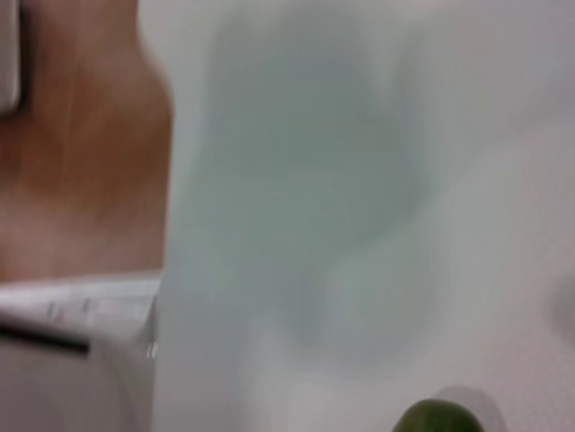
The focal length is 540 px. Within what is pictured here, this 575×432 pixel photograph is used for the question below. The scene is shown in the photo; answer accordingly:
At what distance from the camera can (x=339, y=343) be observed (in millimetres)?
242

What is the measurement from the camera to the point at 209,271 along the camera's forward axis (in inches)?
10.24

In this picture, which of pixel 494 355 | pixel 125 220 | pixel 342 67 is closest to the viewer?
pixel 494 355

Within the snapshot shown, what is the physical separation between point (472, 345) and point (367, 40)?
15.5 centimetres

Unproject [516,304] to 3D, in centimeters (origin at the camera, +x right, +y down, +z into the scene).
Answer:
(9.5, 3.7, 23.5)

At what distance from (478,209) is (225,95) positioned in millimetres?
138

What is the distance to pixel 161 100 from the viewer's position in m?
1.231

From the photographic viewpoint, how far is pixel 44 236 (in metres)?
1.211

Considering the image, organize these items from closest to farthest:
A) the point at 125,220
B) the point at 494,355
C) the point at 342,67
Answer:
the point at 494,355, the point at 342,67, the point at 125,220

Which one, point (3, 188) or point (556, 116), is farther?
point (3, 188)

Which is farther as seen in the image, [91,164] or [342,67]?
[91,164]

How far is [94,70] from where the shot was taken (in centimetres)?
129.5

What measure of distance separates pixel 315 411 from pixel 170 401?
0.217ft

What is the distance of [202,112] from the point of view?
28.3 centimetres

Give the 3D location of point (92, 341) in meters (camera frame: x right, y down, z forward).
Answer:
(-0.221, 0.136, 0.604)

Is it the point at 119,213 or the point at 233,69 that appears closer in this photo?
the point at 233,69

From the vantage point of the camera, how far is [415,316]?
0.240m

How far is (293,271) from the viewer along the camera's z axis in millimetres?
254

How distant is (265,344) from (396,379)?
2.34 inches

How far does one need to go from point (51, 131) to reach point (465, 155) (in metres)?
1.219

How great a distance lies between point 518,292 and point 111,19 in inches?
51.63

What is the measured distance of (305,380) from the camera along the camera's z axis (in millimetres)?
240

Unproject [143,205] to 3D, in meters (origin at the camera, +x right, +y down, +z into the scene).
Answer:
(-0.324, -0.027, 1.177)
